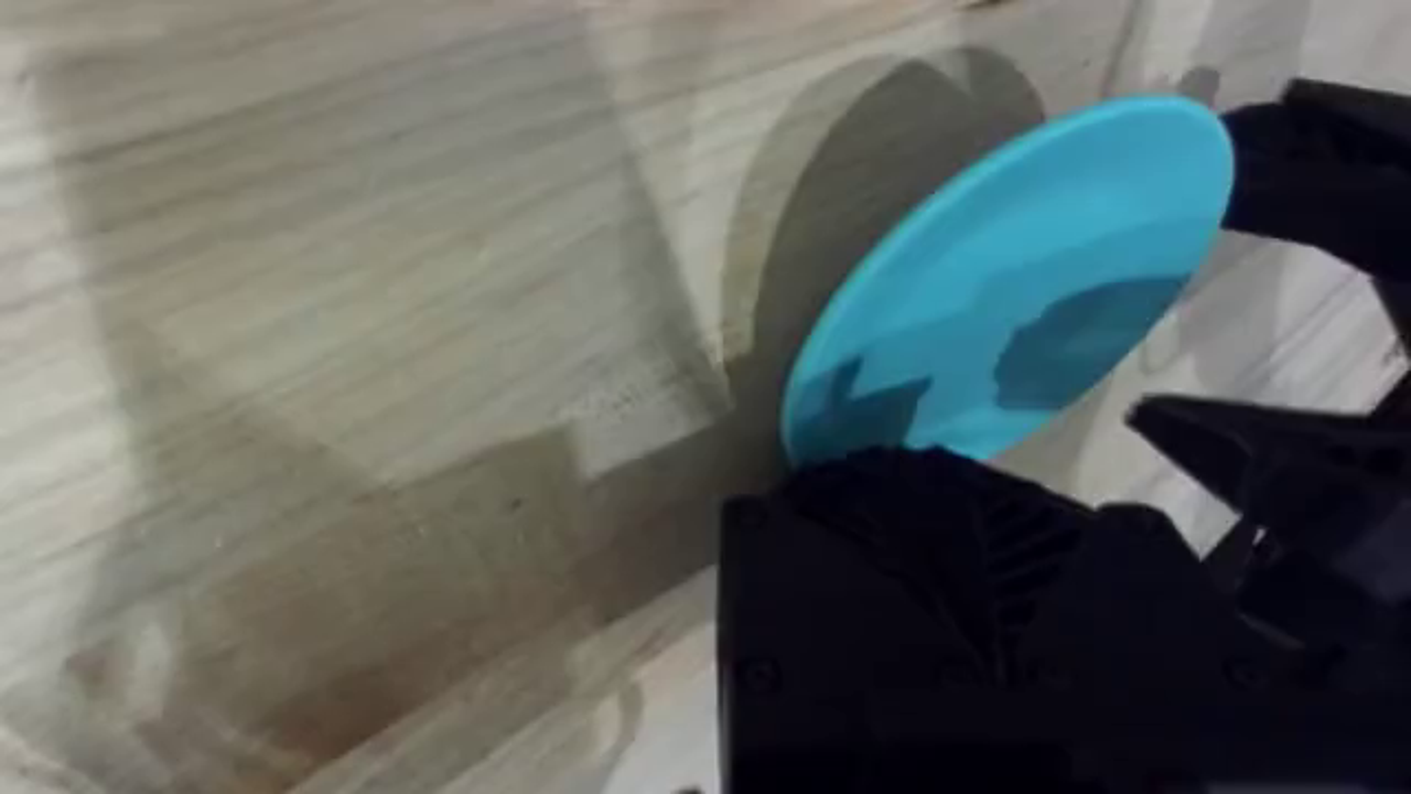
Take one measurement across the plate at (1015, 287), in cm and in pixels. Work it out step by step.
Actual size ≈ 11.3 cm
Edges: (792, 462), (1225, 124)
Apparent size = √((1225 − 792)² + (462 − 124)²) = 549 px
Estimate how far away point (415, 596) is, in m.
0.141
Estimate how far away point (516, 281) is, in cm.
13.0
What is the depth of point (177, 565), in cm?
11.3
